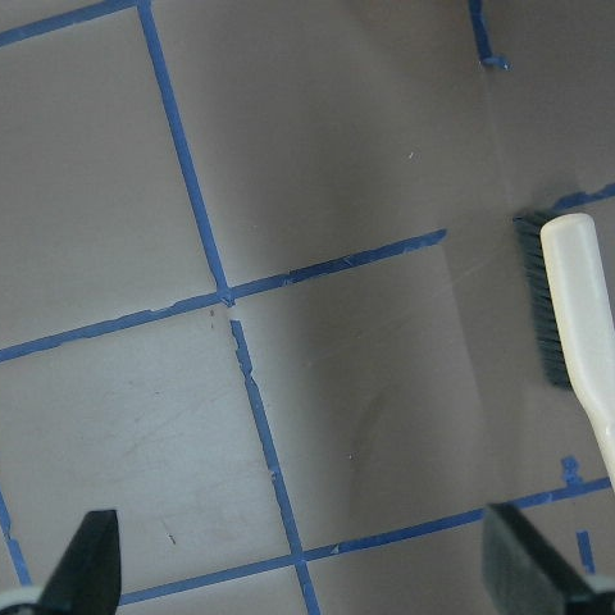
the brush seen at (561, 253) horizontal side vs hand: right
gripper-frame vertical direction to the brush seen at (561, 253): up
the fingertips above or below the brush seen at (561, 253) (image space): below
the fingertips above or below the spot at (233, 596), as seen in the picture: above
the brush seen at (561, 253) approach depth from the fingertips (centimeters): 27.2
